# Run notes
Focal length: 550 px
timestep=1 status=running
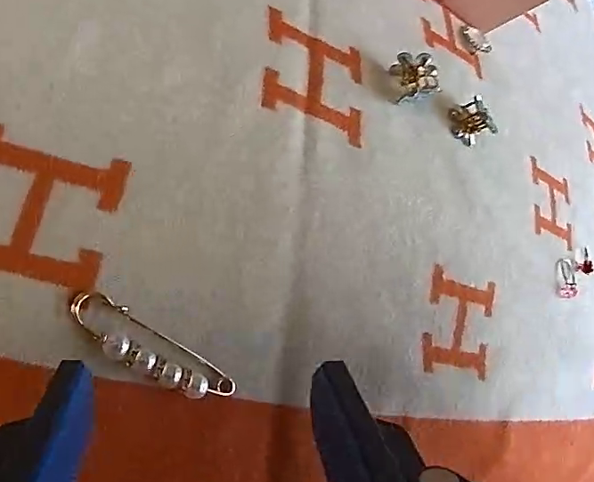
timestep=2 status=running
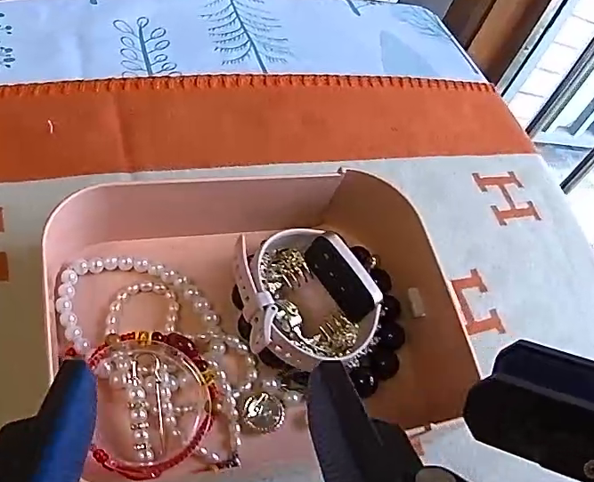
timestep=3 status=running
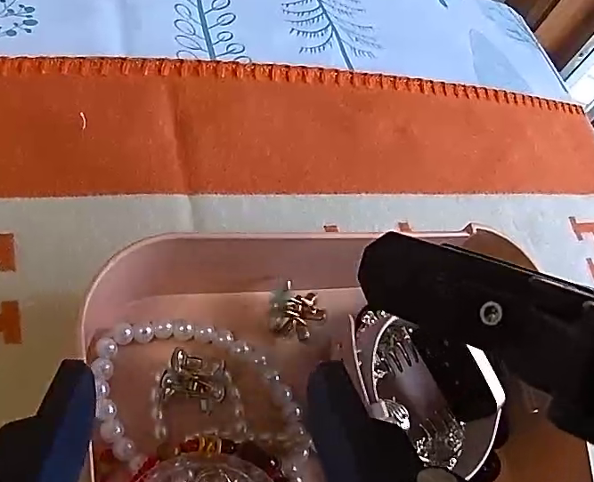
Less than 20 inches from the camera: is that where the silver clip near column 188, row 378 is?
Yes.
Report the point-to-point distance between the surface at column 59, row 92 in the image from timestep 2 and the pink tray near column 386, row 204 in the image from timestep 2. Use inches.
8.1
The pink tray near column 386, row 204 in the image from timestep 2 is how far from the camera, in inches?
11.0
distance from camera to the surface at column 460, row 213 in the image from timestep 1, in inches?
9.4
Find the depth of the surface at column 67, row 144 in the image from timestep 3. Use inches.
8.4
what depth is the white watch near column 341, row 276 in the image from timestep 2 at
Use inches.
10.1
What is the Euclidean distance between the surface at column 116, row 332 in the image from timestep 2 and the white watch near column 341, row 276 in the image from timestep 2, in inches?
4.2
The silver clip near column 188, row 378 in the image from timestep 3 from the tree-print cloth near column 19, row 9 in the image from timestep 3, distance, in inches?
8.1
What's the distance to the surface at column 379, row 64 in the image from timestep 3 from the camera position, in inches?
12.3
